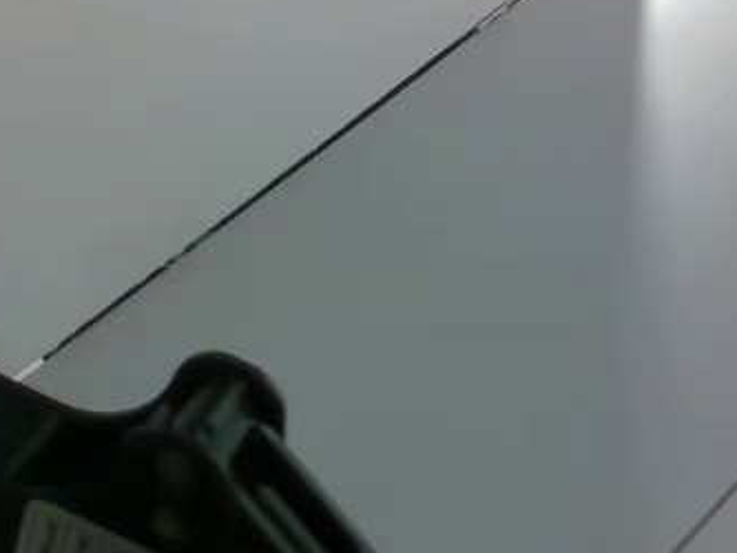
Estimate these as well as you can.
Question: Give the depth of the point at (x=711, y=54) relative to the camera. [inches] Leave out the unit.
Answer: 39.5

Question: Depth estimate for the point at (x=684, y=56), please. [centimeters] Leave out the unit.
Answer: 100.8

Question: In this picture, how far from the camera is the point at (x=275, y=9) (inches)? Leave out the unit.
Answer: 37.3

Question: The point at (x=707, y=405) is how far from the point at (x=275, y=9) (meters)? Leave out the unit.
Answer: 0.417

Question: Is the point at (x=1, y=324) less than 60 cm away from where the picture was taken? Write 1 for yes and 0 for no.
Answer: 0

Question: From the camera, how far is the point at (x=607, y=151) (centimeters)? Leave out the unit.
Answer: 93.9

